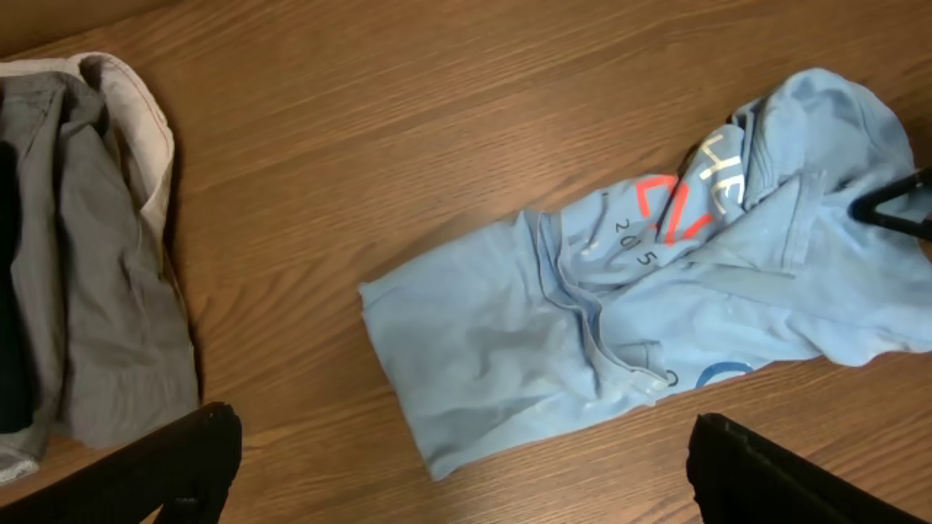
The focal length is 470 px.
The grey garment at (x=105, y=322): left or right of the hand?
left
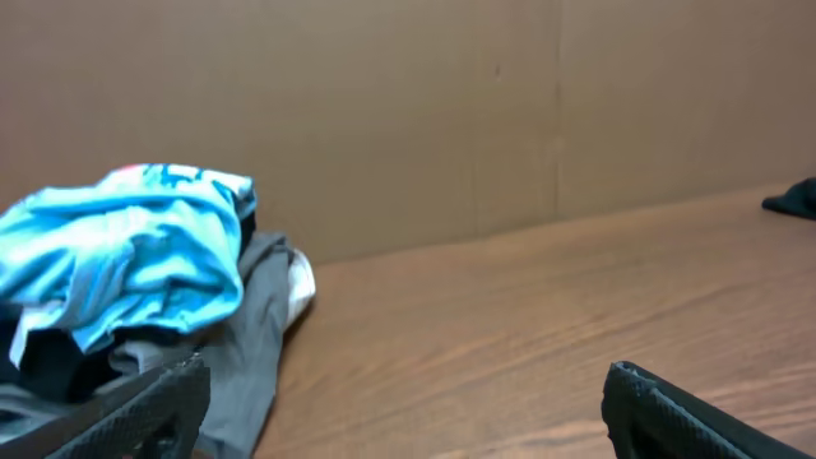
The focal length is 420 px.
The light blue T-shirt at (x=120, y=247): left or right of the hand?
left
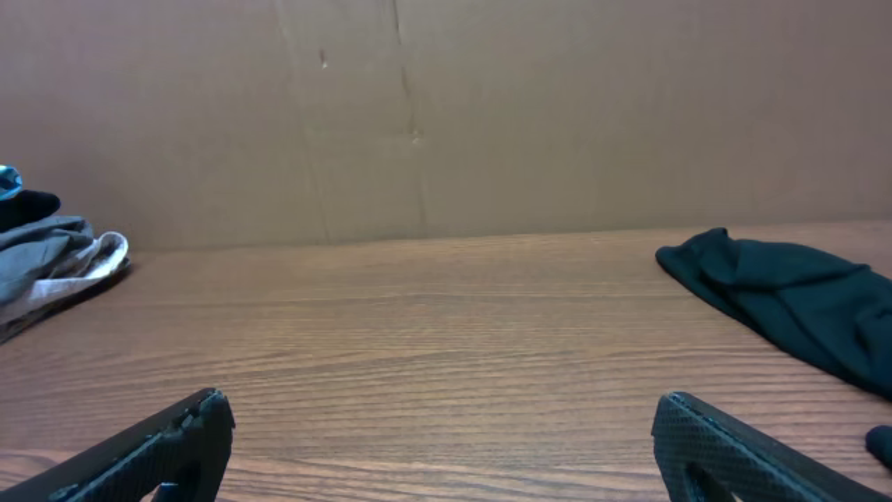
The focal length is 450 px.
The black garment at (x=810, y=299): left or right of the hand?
right
